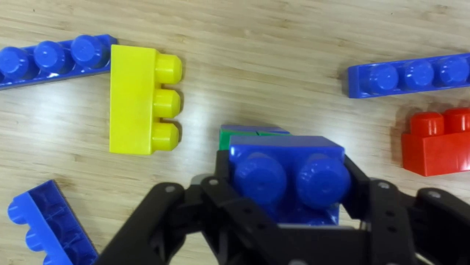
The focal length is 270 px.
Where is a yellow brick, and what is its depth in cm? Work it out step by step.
Location: (144, 68)
Endpoints: (143, 154), (146, 47)
Span in the image = sqrt((146 - 143)^2 + (154 - 47)^2) = 107 px
Actual span: about 9.6 cm
Distance from the camera = focal length * actual span / span in the image = 270 * 9.6 / 107 = 24.2 cm
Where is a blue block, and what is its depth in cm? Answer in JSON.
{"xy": [38, 208], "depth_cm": 25.7}
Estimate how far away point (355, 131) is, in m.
0.28
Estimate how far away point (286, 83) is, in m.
0.27
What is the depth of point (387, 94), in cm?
25.7
